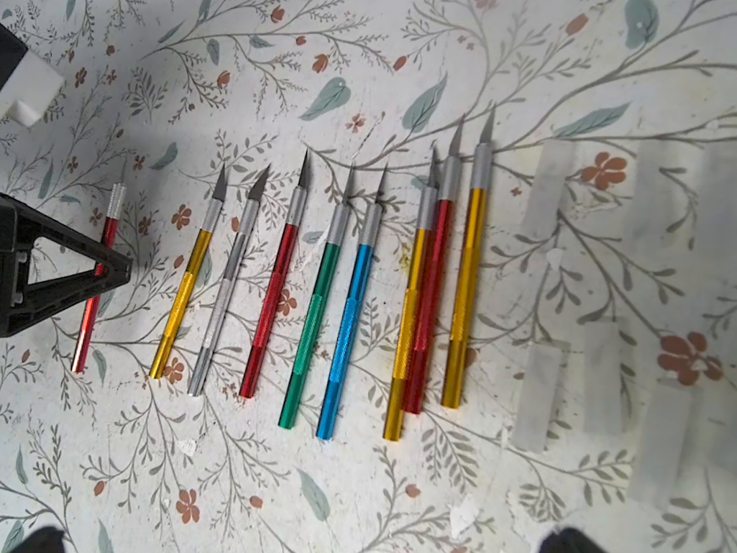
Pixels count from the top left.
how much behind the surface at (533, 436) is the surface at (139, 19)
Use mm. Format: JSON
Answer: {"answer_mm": 174}
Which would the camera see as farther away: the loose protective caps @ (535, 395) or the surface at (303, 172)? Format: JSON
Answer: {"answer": "surface at (303, 172)"}
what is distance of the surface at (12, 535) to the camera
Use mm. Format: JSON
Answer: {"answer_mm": 318}
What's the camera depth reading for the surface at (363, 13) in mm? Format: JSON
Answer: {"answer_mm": 285}
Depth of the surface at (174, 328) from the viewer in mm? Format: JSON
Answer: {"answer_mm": 290}
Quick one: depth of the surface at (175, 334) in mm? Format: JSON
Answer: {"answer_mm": 291}
